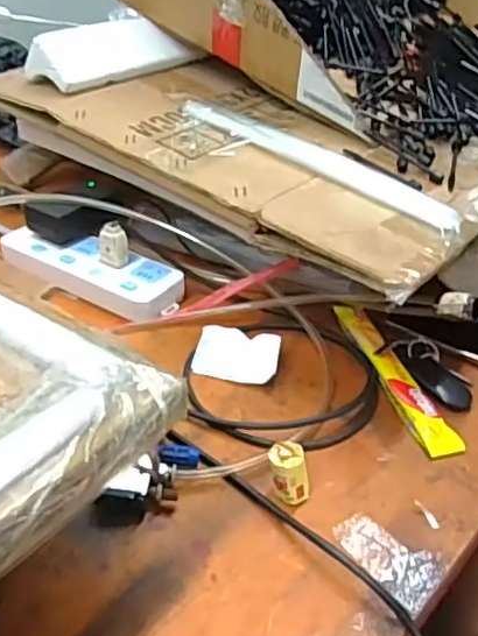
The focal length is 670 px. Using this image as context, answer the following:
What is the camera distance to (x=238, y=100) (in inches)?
30.59

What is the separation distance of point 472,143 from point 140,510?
1.676ft

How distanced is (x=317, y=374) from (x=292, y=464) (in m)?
0.141

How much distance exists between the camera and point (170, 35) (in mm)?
828

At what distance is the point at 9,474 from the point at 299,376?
0.323 m

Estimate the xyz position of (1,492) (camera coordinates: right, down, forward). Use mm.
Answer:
(-109, 80, 318)

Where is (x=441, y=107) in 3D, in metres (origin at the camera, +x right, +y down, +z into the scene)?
(0.225, -0.234, 0.734)

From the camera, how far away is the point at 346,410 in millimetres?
571

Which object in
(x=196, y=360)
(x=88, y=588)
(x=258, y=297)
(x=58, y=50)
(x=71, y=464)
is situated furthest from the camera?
(x=58, y=50)

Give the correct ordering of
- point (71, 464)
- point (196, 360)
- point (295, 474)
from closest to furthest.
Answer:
point (71, 464) < point (295, 474) < point (196, 360)

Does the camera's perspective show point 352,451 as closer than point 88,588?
No

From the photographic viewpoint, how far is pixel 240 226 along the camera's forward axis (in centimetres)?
60.8

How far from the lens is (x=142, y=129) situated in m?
0.700

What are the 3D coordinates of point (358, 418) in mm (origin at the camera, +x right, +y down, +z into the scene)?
(100, 84, 564)

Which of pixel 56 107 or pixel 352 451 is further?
pixel 56 107

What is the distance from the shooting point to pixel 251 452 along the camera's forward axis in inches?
20.95

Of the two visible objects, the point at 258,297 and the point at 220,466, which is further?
the point at 258,297

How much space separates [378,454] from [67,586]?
24.8 centimetres

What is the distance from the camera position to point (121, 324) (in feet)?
2.160

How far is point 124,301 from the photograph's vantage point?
2.161ft

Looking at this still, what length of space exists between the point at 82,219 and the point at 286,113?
25.6 centimetres

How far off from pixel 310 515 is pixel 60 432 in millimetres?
213

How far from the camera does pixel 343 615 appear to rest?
1.396ft
